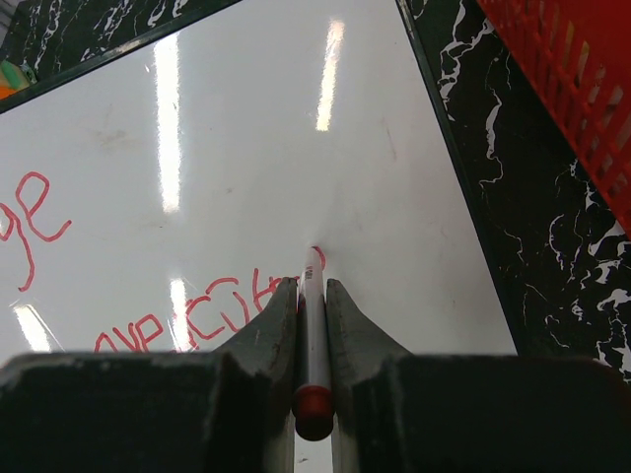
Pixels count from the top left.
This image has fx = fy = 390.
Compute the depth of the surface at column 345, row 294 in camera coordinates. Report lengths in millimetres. 125 millimetres
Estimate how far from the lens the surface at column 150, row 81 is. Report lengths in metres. 0.196 metres
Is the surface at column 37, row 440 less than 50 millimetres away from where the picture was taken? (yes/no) yes
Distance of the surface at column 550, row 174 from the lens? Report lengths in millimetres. 284 millimetres
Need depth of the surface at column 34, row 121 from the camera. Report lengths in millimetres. 209 millimetres
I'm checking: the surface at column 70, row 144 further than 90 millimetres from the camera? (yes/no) yes
